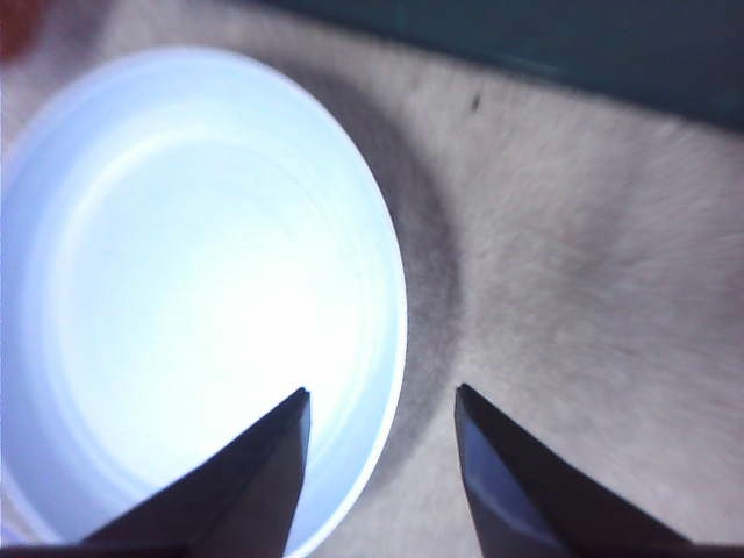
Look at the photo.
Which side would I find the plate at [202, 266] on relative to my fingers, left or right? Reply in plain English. Going by the photo, left.
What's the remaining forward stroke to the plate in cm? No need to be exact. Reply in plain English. Something like 10 centimeters.
